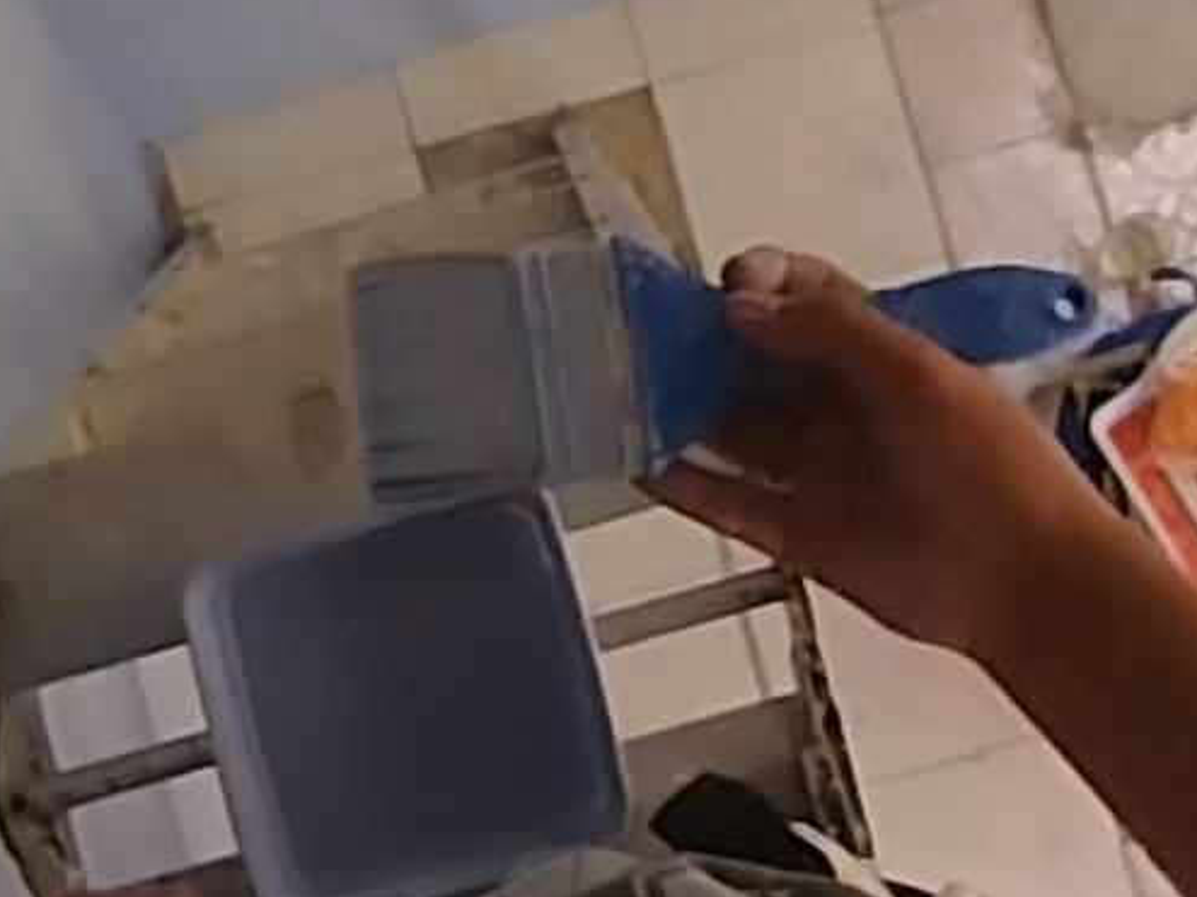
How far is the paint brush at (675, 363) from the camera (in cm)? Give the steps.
Edges: (354, 382), (1100, 312)
True span parallel to the image plane ≈ 21.7 cm
Span in pixels = √((1100 − 354)² + (382 − 312)²) = 749 px
Focal length ≈ 1870 px
Distance from the camera = focal length × true span / span in pixels = 1870 × 21.7 / 749 = 54.2 cm
